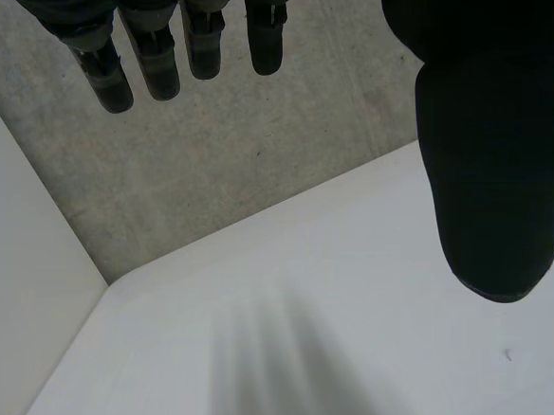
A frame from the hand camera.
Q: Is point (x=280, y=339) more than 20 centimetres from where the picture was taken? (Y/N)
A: Y
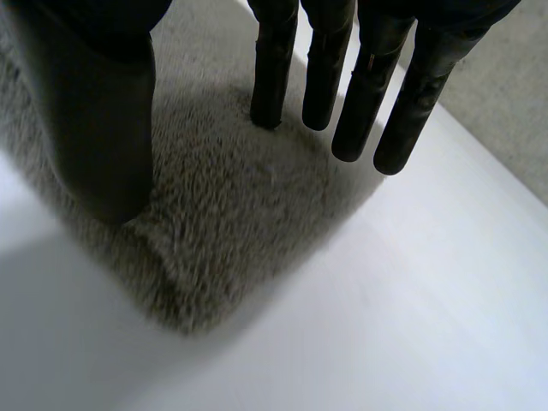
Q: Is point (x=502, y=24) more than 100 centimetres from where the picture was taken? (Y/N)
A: N
